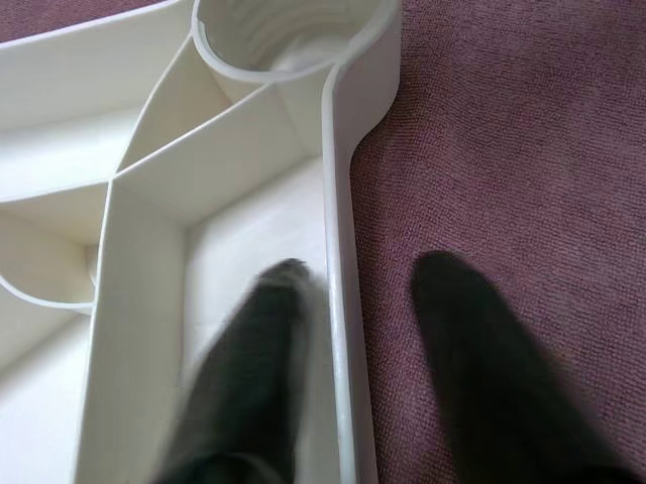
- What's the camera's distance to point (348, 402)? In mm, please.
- Around 71 mm.
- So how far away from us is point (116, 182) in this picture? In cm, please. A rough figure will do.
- 12 cm.
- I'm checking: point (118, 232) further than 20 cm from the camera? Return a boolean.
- False
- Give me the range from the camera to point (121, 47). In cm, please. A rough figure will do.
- Point (121, 47) sits about 15 cm away.
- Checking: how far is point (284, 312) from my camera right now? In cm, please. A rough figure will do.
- It's about 8 cm away.
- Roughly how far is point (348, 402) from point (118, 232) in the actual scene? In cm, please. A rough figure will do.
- Around 8 cm, point to point.
